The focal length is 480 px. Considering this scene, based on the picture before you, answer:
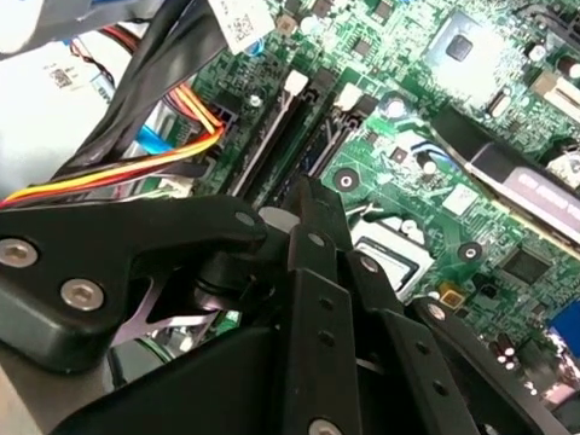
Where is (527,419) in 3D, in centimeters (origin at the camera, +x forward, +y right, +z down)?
(9.6, 4.8, 4.1)

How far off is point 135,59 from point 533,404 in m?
0.138

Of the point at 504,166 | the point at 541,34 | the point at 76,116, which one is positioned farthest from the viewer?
the point at 76,116

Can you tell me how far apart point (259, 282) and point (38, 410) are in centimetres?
5.8

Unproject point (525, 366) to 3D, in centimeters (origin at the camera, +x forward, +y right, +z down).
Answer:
(26.9, 13.3, 8.5)

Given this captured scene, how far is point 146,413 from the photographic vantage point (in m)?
0.062

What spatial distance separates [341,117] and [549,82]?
0.082 m

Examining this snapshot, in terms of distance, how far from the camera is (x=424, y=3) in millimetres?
190

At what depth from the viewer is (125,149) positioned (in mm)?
168

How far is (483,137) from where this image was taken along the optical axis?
0.490ft

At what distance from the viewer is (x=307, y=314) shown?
0.088m

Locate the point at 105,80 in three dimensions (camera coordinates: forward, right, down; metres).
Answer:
(0.164, -0.064, -0.047)

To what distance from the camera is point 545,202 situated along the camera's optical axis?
5.94 inches

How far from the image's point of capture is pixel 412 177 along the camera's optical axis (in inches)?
8.78

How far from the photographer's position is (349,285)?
118 mm

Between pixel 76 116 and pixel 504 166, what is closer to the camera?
pixel 504 166

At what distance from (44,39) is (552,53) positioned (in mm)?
191

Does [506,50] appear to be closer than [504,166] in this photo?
No

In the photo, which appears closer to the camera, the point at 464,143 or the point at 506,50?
the point at 464,143

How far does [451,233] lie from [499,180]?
3.64 inches

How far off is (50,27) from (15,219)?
0.034 metres

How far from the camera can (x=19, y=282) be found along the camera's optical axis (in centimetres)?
6.8

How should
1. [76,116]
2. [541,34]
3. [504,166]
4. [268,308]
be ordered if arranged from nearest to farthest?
[268,308], [504,166], [541,34], [76,116]
